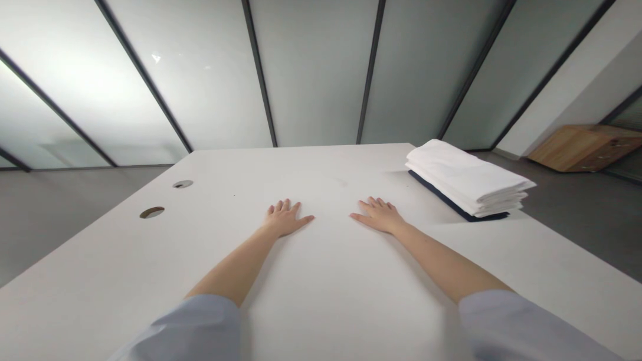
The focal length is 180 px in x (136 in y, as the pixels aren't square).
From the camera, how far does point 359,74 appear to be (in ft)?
5.464

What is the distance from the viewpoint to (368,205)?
1.793 ft

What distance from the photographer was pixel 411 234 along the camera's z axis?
414mm

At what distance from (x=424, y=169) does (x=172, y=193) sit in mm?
876

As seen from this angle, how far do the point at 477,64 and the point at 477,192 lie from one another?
218.7 centimetres

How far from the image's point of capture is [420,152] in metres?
0.651

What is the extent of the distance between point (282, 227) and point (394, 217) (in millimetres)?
282

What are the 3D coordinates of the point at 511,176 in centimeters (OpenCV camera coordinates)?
(43.5, -1.2, 43.5)

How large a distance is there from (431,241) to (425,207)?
20.4 centimetres

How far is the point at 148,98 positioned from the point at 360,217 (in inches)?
96.91

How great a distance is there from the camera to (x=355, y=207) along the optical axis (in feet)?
1.812

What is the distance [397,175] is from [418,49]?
182.2cm

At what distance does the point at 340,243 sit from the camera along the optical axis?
426 mm

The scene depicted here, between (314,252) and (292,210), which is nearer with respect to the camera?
(314,252)

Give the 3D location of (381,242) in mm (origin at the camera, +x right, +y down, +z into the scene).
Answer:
(139, 189, 428)

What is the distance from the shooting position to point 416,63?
168.3 cm

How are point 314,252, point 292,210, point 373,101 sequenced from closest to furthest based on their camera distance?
point 314,252 → point 292,210 → point 373,101

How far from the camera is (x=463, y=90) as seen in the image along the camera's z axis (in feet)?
6.329

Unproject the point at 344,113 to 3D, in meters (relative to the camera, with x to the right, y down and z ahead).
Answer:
(0.248, -0.940, 1.946)

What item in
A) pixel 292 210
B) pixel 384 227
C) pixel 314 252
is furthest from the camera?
pixel 292 210

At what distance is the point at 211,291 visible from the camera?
29.6 cm

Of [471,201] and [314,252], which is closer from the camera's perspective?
[314,252]

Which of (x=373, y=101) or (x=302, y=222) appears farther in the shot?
(x=373, y=101)
